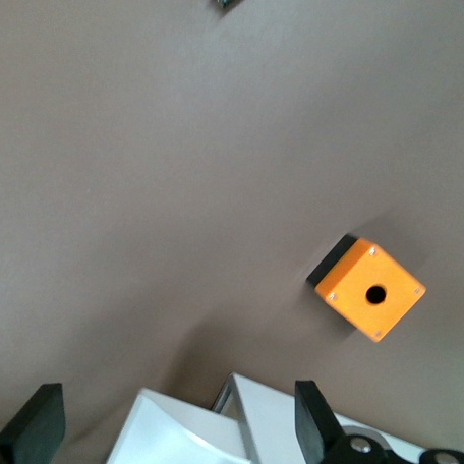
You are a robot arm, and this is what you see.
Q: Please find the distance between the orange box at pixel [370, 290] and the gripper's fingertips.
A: 29.3 cm
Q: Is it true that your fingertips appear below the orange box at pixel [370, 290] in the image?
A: yes
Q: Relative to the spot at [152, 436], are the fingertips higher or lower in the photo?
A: higher
